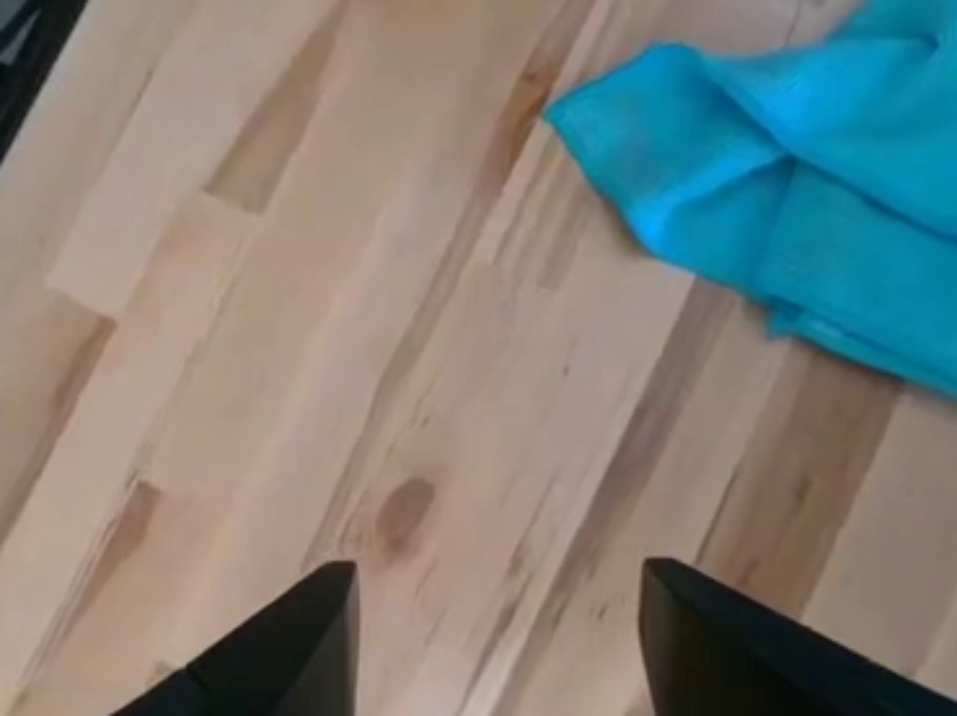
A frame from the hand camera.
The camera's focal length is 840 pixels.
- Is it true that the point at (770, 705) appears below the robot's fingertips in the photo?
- yes
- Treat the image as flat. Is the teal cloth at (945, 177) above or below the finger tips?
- above
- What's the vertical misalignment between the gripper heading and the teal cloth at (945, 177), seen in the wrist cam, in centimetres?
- 4.2 centimetres up
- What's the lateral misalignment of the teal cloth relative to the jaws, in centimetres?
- 17.6 centimetres to the right
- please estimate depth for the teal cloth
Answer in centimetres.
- 30.3 centimetres
